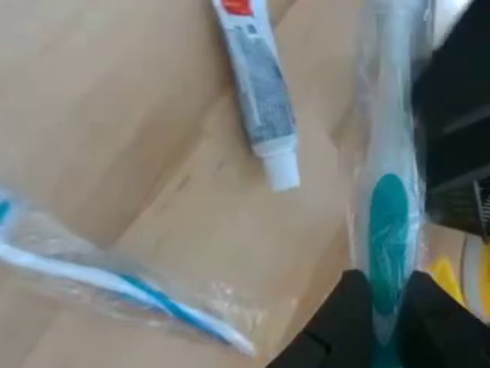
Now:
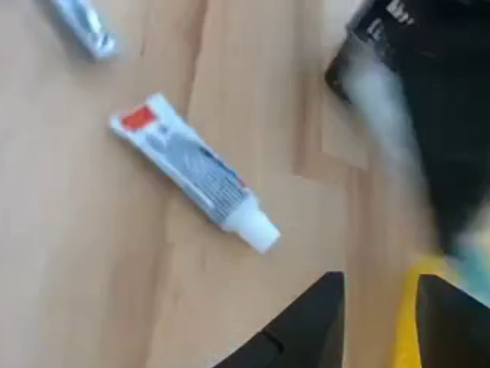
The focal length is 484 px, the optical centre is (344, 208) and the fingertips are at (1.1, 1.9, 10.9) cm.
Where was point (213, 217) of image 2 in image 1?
[252, 134]
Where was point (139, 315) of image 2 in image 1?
[144, 182]
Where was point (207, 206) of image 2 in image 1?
[253, 120]
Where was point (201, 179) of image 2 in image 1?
[261, 94]
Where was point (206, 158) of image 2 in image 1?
[274, 79]
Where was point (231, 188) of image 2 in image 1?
[282, 118]
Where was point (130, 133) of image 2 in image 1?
[224, 12]
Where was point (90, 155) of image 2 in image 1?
[179, 11]
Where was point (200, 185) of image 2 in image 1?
[258, 97]
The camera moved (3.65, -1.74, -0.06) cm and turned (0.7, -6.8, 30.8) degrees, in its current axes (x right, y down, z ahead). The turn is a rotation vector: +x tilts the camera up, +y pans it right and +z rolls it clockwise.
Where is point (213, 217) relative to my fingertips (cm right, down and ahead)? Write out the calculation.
Same point in image 1: (252, 134)
Lens distortion: small
With the camera's turn undone = (252, 134) rotated by (-0.7, 6.8, -30.8) degrees = (285, 183)
Parallax in x = 285 - 213 = 72 px
Pixels from centre = 285 - 344 = -59 px
Depth = (focal length * move right - pixels from centre * move ahead) / parallax = (484 * 3.65 - (-59) * (-0.06)) / 72 = (1766.6 - 3.54) / 72 = 1763.06 / 72 = 24.5 cm
Right of the camera = (x - centre x) * depth / focal length = (213 - 344) * 24.5 / 484 = -6.6 cm
Down from the camera = (y - centre y) * depth / focal length = (217 - 208) * 24.5 / 484 = 0.5 cm
Offset = (right, down, depth) - fingertips = (-6.6, 0.5, 24.5) - (1.1, 1.9, 10.9) = (-7.7, -1.4, 13.6) cm
Is that point where the fingertips would close? no
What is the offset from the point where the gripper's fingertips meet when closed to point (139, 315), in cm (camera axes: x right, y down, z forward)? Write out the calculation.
Same point in image 1: (144, 182)
Lens distortion: small
With the camera's turn undone = (144, 182) rotated by (-0.7, 6.8, -30.8) degrees = (221, 276)
Parallax in x = 221 - 139 = 82 px
Pixels from centre = 221 - 344 = -123 px
Depth = (focal length * move right - pixels from centre * move ahead) / parallax = (484 * 3.65 - (-123) * (-0.06)) / 82 = (1766.6 - 7.38) / 82 = 1759.22 / 82 = 21.5 cm
Right of the camera = (x - centre x) * depth / focal length = (139 - 344) * 21.5 / 484 = -9.1 cm
Down from the camera = (y - centre y) * depth / focal length = (315 - 208) * 21.5 / 484 = 4.8 cm
Offset = (right, down, depth) - fingertips = (-9.1, 4.8, 21.5) - (1.1, 1.9, 10.9) = (-10.2, 2.9, 10.6) cm
Is that point where the fingertips would close? no
